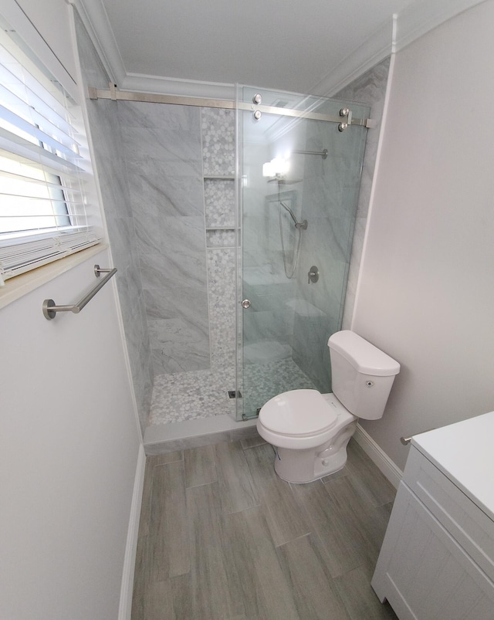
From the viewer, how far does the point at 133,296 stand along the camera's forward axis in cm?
183

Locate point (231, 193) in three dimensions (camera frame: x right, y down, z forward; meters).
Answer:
(-0.12, -0.97, 2.16)

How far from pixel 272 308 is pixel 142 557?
4.87 ft

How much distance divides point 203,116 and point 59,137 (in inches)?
51.5

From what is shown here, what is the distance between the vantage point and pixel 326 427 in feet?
4.60

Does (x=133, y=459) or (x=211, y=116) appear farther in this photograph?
(x=211, y=116)

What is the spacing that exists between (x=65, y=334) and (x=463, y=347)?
1.51 m

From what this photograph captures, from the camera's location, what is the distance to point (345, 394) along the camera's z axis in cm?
155

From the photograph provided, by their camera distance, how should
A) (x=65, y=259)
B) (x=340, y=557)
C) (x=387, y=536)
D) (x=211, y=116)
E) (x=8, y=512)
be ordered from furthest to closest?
1. (x=211, y=116)
2. (x=340, y=557)
3. (x=387, y=536)
4. (x=65, y=259)
5. (x=8, y=512)

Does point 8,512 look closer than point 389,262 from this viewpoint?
Yes

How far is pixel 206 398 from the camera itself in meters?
2.15

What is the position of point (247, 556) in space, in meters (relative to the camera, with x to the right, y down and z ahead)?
(0.00, 1.15, 1.22)

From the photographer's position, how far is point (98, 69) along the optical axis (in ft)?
4.31

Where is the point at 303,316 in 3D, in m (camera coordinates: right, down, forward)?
(0.44, 0.05, 2.00)

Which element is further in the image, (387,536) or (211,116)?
(211,116)

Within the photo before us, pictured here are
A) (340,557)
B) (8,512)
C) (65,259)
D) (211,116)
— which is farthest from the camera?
(211,116)

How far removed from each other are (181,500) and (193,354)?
4.12 feet

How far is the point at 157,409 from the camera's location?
79.4 inches

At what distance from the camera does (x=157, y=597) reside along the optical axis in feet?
3.55

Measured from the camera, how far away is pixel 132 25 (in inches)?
49.8

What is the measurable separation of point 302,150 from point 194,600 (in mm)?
2312

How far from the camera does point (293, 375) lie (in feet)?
6.88

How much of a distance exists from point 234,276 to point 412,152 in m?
1.52
